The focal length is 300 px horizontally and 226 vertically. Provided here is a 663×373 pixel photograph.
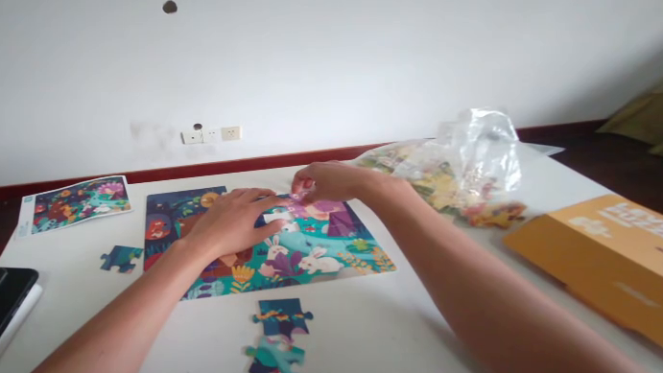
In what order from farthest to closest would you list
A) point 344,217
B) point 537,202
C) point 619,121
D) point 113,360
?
point 619,121, point 537,202, point 344,217, point 113,360

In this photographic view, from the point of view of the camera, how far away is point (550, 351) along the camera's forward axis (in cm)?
28.1

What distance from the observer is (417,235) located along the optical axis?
1.102 feet

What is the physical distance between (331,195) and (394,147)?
9.44 inches

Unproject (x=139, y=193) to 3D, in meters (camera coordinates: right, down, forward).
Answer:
(-0.316, 0.014, 0.430)

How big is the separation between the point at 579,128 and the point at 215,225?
2.219m

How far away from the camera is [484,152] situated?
0.530 meters

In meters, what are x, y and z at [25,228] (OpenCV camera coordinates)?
(-0.459, 0.086, 0.329)

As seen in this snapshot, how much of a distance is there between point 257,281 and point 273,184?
222mm

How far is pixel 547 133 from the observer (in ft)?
6.395

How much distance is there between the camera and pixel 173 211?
41.2cm

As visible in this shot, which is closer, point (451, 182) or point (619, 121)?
point (451, 182)

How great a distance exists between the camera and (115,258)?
12.91 inches

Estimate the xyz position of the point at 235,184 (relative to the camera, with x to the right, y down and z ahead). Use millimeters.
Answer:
(-164, -6, 499)

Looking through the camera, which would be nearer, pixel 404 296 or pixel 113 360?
pixel 113 360

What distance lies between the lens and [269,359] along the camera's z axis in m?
0.288

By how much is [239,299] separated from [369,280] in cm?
15.7

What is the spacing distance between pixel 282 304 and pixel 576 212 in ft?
1.193

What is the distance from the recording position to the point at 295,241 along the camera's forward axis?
1.349 feet

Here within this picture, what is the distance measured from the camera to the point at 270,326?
0.314 metres

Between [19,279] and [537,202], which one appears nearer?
[19,279]

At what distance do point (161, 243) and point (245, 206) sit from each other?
0.458ft

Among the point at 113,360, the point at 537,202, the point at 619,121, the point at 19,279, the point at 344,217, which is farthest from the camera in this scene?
the point at 619,121
